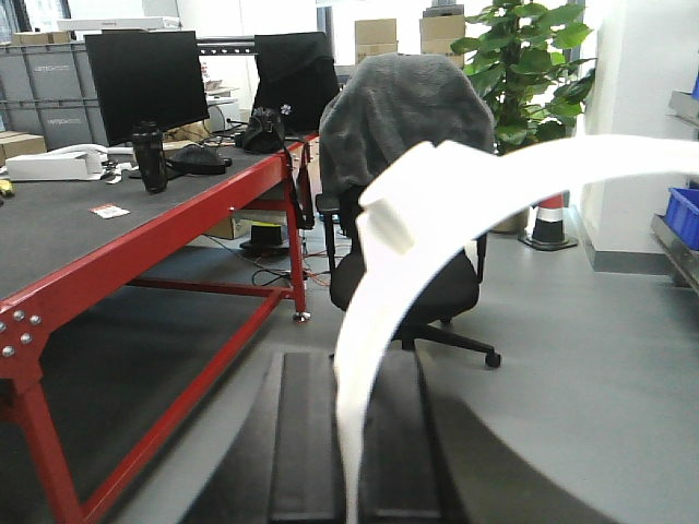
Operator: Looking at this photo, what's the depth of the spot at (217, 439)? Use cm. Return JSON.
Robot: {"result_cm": 170.5}
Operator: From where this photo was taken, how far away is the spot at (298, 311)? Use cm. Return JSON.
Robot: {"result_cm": 235.8}
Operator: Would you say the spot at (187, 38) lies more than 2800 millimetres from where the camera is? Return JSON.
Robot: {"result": false}
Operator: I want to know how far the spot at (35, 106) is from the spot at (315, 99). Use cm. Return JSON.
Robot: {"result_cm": 111.4}
